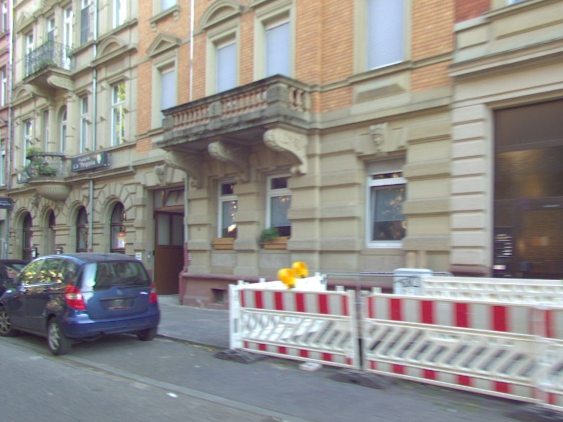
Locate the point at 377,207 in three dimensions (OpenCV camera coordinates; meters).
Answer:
(2.10, -0.06, 11.20)

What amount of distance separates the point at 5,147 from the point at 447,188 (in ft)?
74.5

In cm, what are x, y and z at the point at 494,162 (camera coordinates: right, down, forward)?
(384, -84, 920)

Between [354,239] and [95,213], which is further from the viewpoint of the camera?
[95,213]

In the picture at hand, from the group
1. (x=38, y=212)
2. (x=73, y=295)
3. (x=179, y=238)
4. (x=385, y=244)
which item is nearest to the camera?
(x=73, y=295)

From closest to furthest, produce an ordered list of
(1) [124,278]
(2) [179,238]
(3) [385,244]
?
(1) [124,278], (3) [385,244], (2) [179,238]

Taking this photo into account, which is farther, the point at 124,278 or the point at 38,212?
the point at 38,212

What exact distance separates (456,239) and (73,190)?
51.2 feet

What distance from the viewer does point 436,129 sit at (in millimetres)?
9660

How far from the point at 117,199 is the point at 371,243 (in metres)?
10.3

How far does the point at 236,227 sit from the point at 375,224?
375 centimetres

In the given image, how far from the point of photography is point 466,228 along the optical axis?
30.2 ft

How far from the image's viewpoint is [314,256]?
1147 centimetres

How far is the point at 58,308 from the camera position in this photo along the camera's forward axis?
8.03 metres

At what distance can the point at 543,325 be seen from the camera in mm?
4661

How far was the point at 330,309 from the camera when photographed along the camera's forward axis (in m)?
6.43

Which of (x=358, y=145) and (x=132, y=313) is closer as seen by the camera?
(x=132, y=313)

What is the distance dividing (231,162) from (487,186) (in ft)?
20.4

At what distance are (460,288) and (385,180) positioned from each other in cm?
401

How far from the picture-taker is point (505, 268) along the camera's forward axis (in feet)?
29.2

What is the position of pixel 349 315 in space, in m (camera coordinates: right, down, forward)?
(0.85, 1.25, 6.27)

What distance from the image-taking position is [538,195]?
8.70 meters

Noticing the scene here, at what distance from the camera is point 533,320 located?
4758mm
